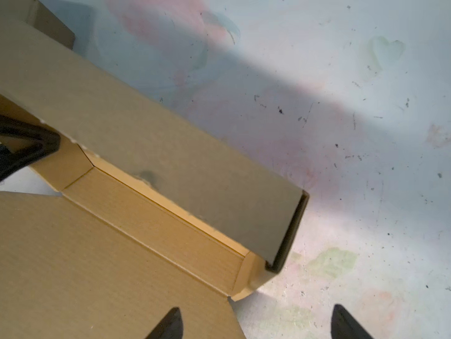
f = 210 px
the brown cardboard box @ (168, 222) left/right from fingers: left: 8.7 cm
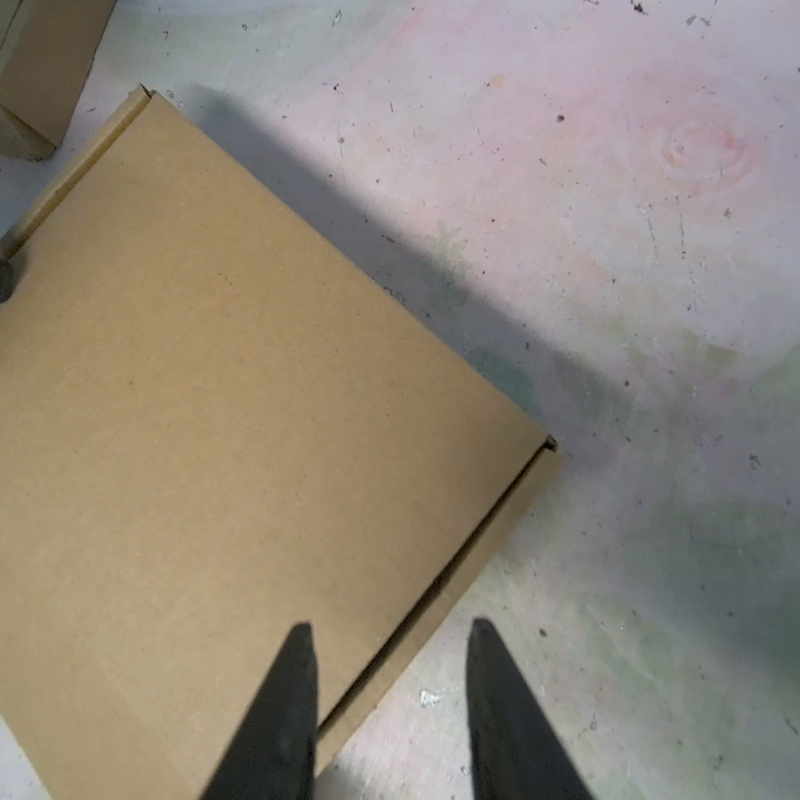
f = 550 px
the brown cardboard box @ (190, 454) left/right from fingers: left: 6.3 cm
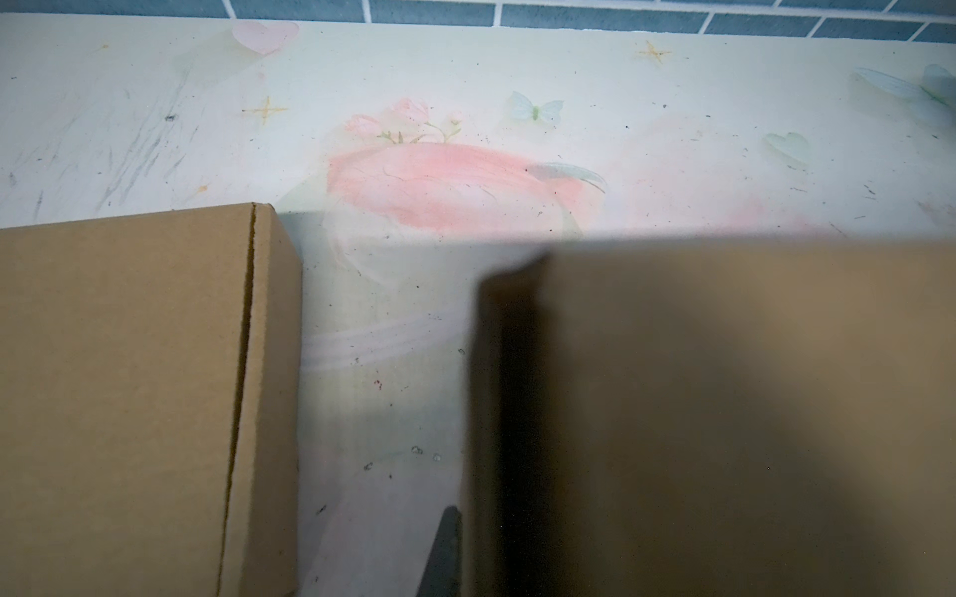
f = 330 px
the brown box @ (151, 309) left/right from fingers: left: 11.4 cm
